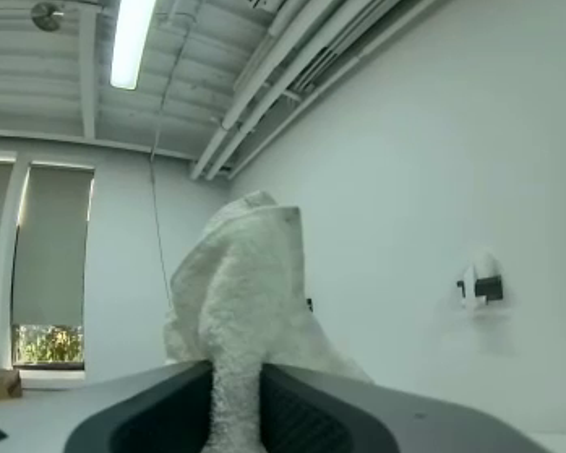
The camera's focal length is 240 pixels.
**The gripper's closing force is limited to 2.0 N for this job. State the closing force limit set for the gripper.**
The closing force limit is 2.0 N.

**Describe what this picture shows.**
A dark-fingered gripper holds up a fluffy white cloth in a white room with exposed ceiling pipes and a shaded window.

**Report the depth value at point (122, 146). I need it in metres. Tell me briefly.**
In camera coordinates, point (122, 146) has a depth of 2.19 m.

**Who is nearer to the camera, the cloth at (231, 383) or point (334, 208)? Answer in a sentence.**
Of point (334, 208) and the cloth at (231, 383), the one nearer the lens is the cloth at (231, 383).

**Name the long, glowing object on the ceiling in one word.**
Light

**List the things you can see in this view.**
A white cloth, a gripper, white walls, a window with a shade, ceiling pipes and a ceiling light are in view.

